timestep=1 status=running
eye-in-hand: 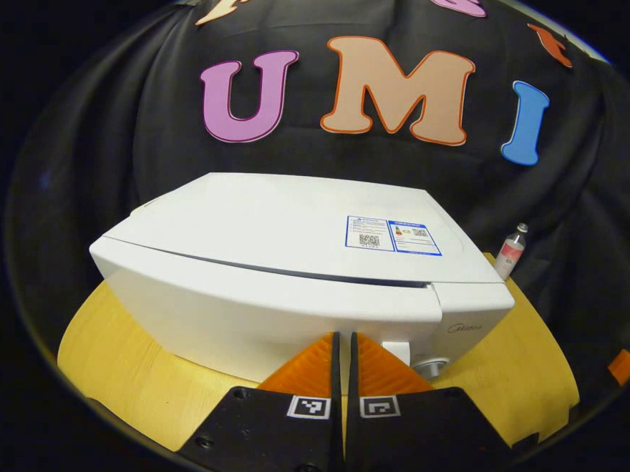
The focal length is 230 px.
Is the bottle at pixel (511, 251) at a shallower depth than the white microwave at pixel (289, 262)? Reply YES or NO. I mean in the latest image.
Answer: NO
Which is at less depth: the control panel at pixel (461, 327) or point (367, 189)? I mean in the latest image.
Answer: the control panel at pixel (461, 327)
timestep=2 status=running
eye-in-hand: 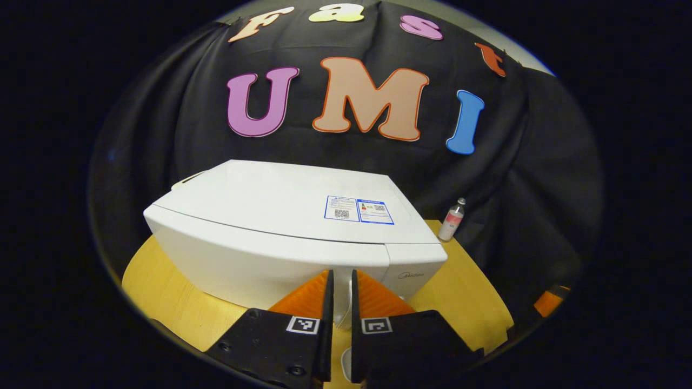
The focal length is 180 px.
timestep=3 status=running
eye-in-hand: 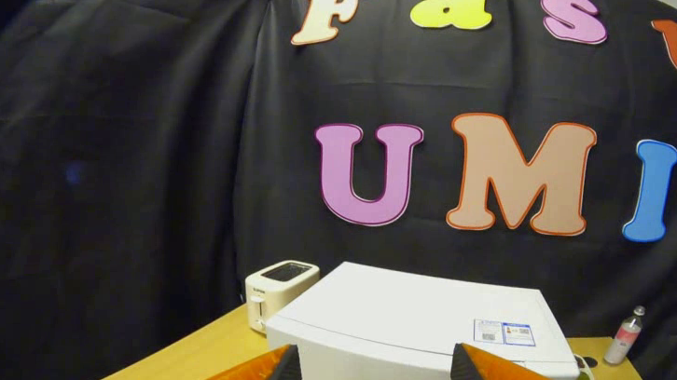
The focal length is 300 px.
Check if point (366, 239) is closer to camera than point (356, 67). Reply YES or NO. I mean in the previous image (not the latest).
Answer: YES
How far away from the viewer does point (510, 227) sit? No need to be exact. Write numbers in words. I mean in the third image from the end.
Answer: nineteen inches
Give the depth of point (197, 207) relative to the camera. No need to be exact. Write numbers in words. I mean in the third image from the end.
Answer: nine inches
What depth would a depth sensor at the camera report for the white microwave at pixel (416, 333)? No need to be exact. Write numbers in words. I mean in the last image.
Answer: twelve inches
